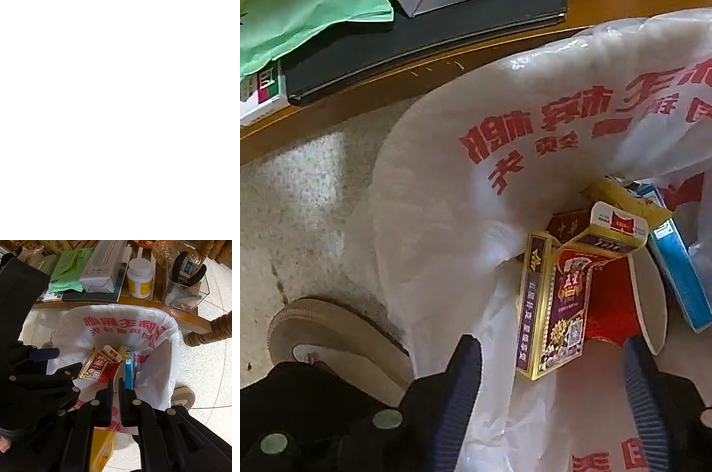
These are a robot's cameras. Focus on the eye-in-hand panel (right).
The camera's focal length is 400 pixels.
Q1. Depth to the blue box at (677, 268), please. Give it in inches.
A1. It's 9.8 in away.

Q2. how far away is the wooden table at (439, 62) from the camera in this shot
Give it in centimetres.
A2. 18.6 cm or so.

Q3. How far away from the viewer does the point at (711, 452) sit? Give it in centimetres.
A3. 6.0 cm from the camera.

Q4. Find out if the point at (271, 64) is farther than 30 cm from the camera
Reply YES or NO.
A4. NO.

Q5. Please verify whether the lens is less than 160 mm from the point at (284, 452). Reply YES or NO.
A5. YES.

